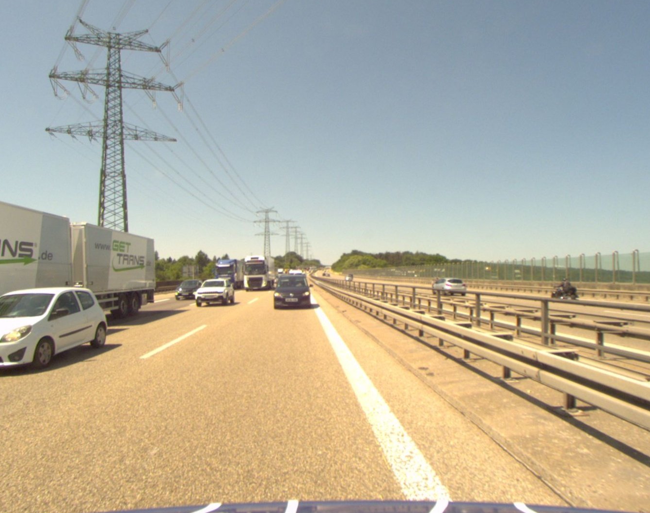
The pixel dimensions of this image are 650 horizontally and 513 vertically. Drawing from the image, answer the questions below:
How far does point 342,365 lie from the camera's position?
26.3ft

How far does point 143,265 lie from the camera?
19978mm

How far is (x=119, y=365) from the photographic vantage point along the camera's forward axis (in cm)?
837

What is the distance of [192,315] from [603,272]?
33.6m

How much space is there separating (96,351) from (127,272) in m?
8.89

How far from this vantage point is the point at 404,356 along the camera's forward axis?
835 cm

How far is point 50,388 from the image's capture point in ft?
21.9

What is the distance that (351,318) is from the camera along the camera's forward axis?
15541mm

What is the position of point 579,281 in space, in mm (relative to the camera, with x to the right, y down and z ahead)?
(21709, 2232, 39868)

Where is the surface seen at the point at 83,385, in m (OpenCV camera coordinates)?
(-4.00, 2.11, 6.84)

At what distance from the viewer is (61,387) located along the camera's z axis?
6.72 meters

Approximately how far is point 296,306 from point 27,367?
1583 centimetres

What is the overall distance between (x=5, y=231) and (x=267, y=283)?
37.4 meters

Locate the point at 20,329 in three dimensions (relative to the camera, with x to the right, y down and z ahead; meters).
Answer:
(-5.44, 1.29, 7.37)

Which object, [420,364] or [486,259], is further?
[486,259]

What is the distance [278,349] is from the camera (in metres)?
9.90

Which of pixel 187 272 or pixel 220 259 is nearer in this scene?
pixel 220 259

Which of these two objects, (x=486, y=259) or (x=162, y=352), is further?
(x=486, y=259)

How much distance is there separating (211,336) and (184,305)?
49.4 feet

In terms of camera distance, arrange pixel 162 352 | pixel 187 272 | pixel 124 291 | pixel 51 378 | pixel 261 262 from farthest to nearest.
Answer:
1. pixel 187 272
2. pixel 261 262
3. pixel 124 291
4. pixel 162 352
5. pixel 51 378

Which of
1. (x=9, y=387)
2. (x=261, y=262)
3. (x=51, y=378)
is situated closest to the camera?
(x=9, y=387)

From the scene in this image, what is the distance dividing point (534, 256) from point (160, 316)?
40361mm

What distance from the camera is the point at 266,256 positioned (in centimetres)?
4873
